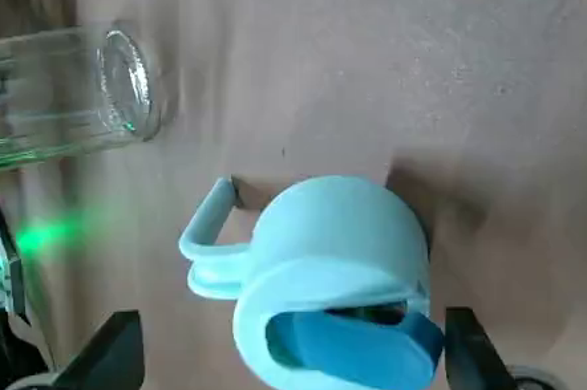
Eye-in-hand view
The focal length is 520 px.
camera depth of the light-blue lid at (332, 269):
14.1 cm
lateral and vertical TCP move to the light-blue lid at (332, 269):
Right: 1.0 cm; up: 1.9 cm
